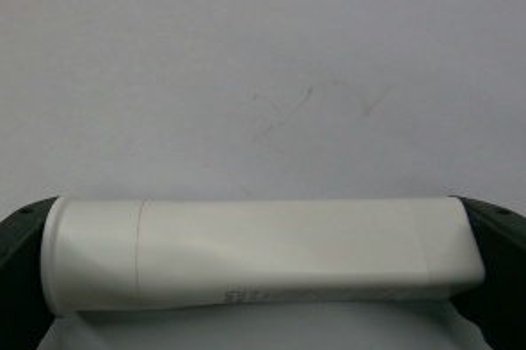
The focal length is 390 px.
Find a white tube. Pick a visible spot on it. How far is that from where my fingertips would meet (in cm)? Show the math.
Where the fingertips would meet: pixel (250, 207), depth ≈ 11.2 cm
White tube: pixel (262, 254), depth ≈ 7.2 cm
Ahead = object depth - fingertip depth = 7.2 - 11.2 = -4.0 cm
Right of the fingertips ≈ -0.1 cm
Down from the fingertips ≈ 0.7 cm
Distance = √(ahead² + right² + down²) = √((-4.0)² + (-0.1)² + 0.7²) = 4.1 cm
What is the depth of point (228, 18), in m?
0.136
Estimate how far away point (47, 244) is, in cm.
7.2
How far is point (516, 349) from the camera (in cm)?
6.9
